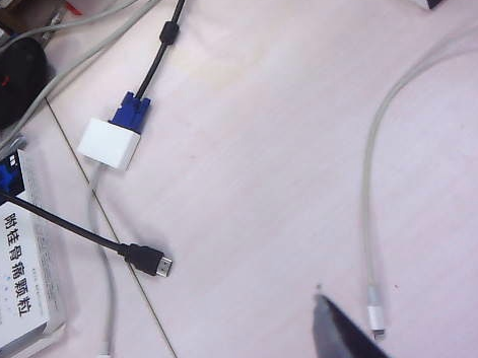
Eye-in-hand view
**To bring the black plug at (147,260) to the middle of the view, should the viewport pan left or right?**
left

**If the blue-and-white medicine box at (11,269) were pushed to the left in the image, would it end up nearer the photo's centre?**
no

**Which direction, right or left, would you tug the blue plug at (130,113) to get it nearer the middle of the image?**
right

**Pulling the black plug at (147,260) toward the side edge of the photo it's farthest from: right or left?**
right

